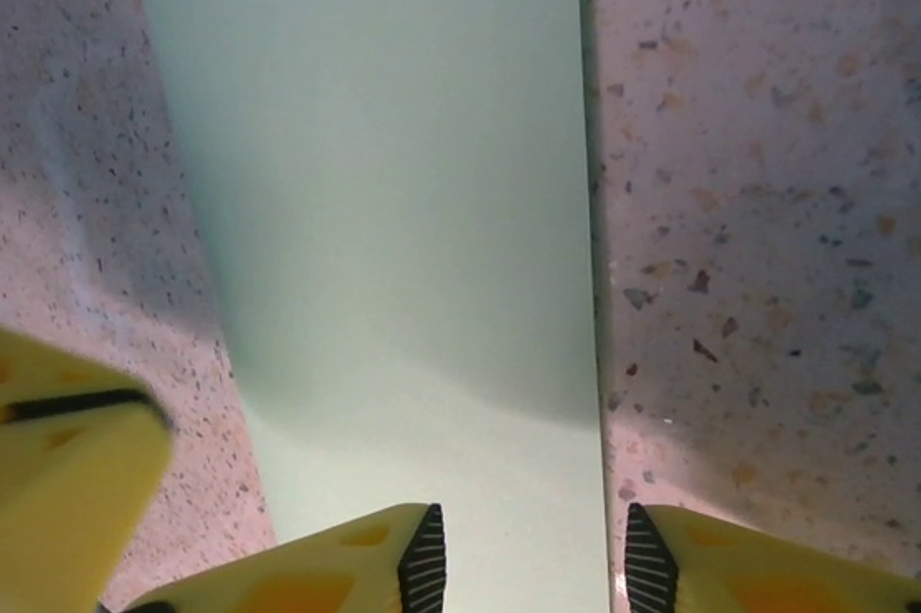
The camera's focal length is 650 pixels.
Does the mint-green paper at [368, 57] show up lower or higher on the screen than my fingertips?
Higher.
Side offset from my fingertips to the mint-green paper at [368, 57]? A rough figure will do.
Left: 3 cm.
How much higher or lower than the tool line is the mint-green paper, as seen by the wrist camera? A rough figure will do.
Up: 6 cm.
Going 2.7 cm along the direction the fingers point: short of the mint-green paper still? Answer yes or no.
Yes.
